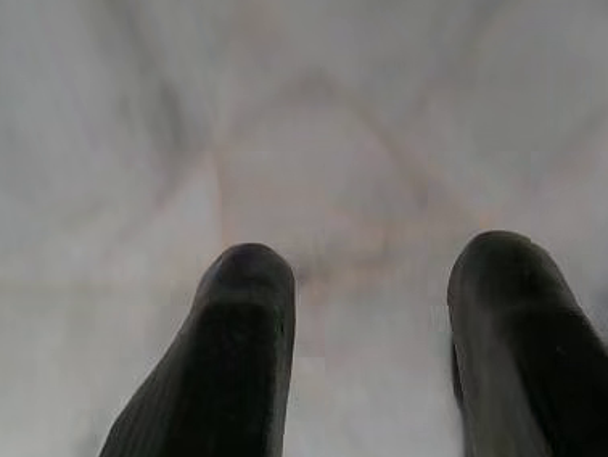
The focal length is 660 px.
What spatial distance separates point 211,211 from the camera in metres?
0.67

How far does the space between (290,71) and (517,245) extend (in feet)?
2.03

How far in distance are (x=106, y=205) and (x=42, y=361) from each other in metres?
0.17

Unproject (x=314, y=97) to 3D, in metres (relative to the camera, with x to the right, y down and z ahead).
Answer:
(0.011, -0.133, 0.669)

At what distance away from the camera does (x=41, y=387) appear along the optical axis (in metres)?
0.68

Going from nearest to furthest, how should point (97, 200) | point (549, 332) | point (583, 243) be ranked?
1. point (549, 332)
2. point (583, 243)
3. point (97, 200)

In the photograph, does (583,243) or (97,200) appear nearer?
(583,243)

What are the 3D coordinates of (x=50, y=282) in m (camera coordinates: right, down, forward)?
(-0.262, 0.056, 0.690)

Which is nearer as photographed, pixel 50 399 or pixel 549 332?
pixel 549 332

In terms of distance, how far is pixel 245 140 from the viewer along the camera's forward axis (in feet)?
2.21

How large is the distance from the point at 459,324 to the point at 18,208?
0.70 meters

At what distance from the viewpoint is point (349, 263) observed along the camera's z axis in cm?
64.8

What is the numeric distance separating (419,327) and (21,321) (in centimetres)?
40.9

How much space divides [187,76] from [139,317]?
256 millimetres

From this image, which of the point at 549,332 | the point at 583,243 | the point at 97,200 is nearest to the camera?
the point at 549,332

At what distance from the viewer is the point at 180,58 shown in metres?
0.70

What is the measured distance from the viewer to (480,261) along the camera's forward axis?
9.3 cm

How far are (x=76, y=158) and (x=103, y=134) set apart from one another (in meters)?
0.04

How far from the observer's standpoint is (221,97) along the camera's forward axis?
26.92 inches

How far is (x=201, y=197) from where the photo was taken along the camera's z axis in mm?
673

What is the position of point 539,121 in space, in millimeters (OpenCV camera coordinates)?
(233, -106, 640)

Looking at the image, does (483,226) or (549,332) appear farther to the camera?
(483,226)

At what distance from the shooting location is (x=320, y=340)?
0.64m
